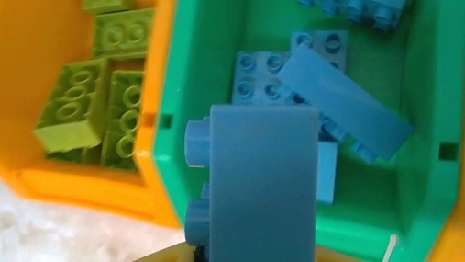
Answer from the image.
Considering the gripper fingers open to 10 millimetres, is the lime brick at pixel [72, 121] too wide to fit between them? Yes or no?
Yes.
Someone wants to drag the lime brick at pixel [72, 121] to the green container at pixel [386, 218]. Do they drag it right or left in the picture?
Right.
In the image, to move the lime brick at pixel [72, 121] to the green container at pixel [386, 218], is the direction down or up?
Down.
